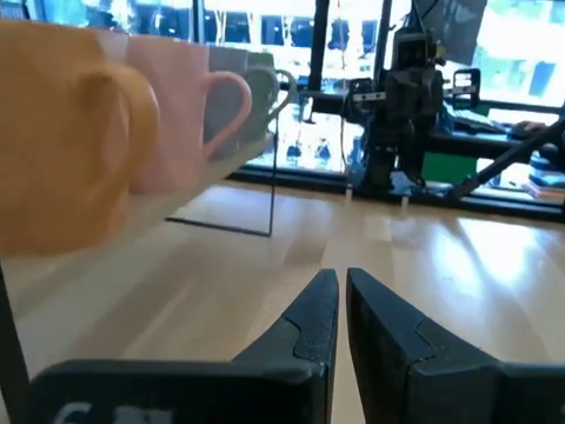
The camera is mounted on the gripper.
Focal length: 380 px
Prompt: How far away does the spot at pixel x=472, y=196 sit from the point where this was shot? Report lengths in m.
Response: 0.732

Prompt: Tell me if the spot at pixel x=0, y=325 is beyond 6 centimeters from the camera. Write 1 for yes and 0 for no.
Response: 1

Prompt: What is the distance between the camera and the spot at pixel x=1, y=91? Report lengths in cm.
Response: 17.0

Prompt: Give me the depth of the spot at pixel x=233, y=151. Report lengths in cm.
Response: 36.8

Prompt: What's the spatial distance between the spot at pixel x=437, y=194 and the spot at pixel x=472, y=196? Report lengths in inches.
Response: 3.1

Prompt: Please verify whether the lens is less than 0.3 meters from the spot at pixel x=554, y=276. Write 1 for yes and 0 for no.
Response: 0

